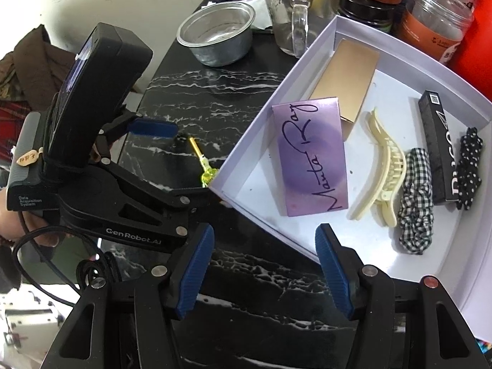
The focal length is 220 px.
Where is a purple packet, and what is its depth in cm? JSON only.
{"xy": [309, 133], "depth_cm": 15.9}
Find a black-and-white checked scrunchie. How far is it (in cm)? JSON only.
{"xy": [415, 215], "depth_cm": 14.8}
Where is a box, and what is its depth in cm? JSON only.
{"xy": [345, 79], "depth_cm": 17.8}
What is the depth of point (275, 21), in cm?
20.5
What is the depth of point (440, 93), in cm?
18.0
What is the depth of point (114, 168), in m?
0.119
